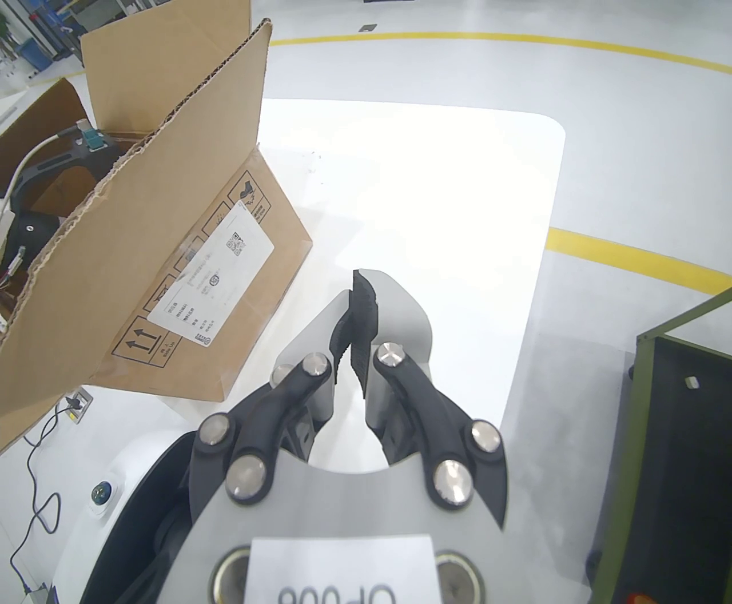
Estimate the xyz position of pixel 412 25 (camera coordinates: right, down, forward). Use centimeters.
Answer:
(41.4, -190.1, 182.4)

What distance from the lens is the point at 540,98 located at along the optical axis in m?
1.299

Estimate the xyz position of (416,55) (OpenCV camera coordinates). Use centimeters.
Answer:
(39.6, -149.9, 165.1)

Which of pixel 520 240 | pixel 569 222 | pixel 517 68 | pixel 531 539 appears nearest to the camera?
pixel 520 240

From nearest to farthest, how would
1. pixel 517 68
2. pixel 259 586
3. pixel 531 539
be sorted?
pixel 259 586
pixel 531 539
pixel 517 68

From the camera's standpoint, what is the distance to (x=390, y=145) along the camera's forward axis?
0.440 m

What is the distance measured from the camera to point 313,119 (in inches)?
20.49

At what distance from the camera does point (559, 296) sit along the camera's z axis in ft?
2.916

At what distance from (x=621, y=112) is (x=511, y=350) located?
1.708m

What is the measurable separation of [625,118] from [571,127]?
0.908 ft

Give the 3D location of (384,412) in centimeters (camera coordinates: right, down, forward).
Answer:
(1.0, 3.9, 8.8)

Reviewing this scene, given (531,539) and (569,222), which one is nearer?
(531,539)

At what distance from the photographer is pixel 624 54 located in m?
1.329

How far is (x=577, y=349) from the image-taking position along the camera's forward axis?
812mm

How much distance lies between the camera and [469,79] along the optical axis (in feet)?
4.793

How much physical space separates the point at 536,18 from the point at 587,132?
1.193 m

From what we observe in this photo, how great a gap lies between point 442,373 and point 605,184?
131.0cm

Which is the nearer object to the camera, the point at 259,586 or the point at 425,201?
the point at 259,586

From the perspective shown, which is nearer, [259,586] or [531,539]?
[259,586]

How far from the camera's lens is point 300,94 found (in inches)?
67.38

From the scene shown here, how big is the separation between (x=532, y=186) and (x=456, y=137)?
14.3cm

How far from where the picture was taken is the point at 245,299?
294 mm

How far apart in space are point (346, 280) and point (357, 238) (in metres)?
0.064
